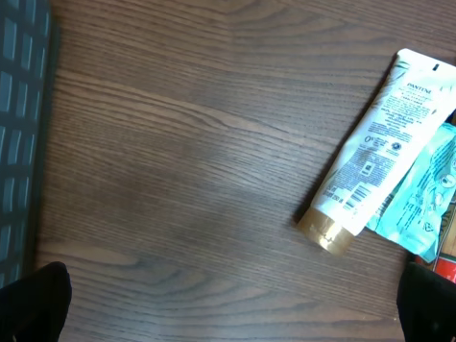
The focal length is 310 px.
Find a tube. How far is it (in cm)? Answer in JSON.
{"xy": [426, 87], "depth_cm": 28.7}
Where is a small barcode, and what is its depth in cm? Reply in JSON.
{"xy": [360, 192], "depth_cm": 27.1}
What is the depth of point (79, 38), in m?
0.306
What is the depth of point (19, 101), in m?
0.238
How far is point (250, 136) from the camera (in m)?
0.313
